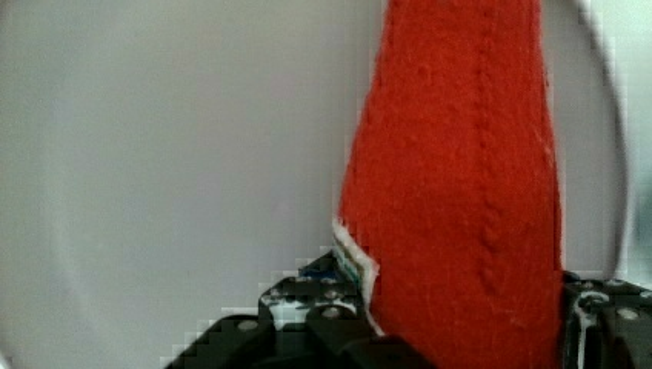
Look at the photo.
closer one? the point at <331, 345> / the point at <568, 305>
the point at <331, 345>
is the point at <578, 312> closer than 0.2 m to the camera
yep
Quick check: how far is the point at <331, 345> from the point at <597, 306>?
0.076 m
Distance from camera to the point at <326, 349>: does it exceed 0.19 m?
nope
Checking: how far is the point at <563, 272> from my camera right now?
0.145 m
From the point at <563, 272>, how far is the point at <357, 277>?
0.064 m
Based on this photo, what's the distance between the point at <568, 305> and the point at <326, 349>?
0.083 m
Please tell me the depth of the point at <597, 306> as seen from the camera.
0.124 m
